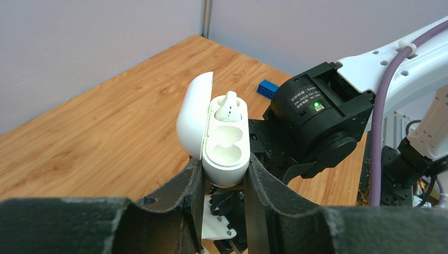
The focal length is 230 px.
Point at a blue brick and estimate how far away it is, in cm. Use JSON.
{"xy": [268, 87], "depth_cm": 68.9}
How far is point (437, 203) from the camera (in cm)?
52.7
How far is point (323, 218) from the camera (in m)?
0.039
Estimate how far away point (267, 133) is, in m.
0.229
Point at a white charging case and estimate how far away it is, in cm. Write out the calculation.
Position in the image: (213, 138)
Edges: (187, 90), (247, 167)
Apparent span = sqrt((247 - 187)^2 + (167 - 90)^2) = 98 px
Physical span ≈ 5.1 cm
Distance = focal length * physical span / apparent span = 230 * 5.1 / 98 = 12.0 cm
